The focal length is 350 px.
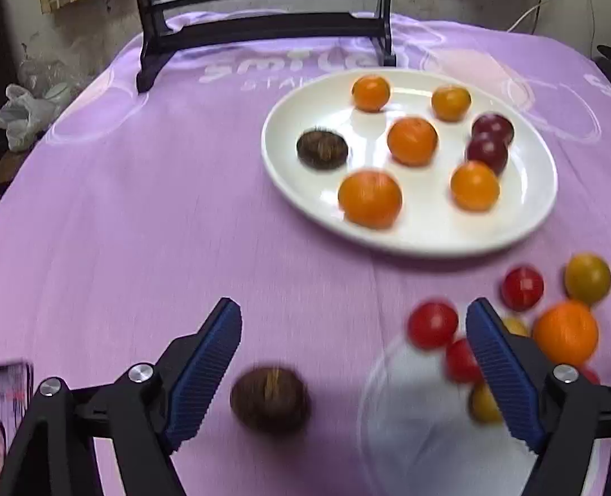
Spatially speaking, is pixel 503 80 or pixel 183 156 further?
pixel 503 80

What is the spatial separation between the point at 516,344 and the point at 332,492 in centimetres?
13.3

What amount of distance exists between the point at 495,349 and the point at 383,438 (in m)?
0.109

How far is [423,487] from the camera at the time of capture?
5.76 inches

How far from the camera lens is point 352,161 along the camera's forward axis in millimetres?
289

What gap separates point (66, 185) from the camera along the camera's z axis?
0.294 m

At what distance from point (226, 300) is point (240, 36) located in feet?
1.471

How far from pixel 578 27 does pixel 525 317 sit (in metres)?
1.317

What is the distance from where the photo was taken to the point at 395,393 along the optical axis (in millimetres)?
182

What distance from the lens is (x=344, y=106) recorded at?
0.334m

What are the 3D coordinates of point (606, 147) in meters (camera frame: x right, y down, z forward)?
(0.362, -0.114, 0.289)

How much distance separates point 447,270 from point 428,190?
7.5cm

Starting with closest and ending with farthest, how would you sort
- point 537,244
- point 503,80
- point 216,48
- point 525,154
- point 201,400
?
point 201,400, point 537,244, point 525,154, point 503,80, point 216,48

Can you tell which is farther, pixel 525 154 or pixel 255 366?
pixel 525 154

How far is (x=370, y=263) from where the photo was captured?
23.3cm

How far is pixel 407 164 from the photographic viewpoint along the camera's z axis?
282 millimetres

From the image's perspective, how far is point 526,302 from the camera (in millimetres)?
185

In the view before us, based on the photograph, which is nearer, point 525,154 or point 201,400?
point 201,400

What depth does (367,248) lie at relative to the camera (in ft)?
0.790

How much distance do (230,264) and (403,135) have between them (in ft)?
0.552

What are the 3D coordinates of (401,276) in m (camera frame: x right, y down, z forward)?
(0.063, 0.020, 0.226)

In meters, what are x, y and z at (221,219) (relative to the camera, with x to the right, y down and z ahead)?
(-0.065, -0.021, 0.264)

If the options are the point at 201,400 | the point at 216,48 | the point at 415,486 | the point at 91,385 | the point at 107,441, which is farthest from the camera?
the point at 216,48
